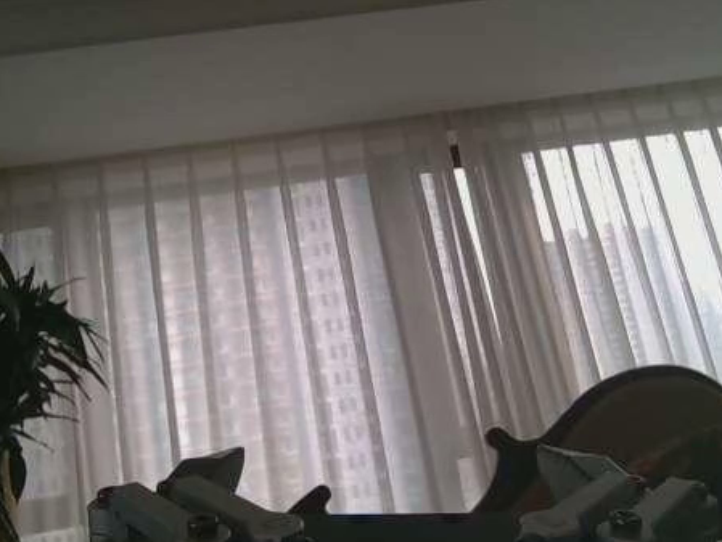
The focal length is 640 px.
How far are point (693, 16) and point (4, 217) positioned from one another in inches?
108.19

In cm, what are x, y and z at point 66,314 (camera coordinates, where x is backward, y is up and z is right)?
(-188.1, -13.1, -88.1)

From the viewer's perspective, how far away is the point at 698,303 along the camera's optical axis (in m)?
2.663

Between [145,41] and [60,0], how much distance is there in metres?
0.263

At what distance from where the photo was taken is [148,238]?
2.606 m

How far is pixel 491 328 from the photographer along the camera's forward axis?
2.579 meters

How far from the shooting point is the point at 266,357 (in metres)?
2.485

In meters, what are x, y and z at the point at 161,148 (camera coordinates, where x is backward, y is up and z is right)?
(-2.687, 0.510, -0.836)

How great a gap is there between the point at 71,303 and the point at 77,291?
52 mm

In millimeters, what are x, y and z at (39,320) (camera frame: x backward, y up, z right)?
(-1756, -141, -901)

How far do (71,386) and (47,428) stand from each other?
0.578 feet

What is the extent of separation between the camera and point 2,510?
64.69 inches

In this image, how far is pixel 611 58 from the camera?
247.3 cm

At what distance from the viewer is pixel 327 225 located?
266.1 cm

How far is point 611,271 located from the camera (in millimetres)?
2700

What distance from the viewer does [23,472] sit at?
1810 millimetres

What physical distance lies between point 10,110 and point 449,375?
1836mm

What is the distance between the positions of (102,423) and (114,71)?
1.292 metres
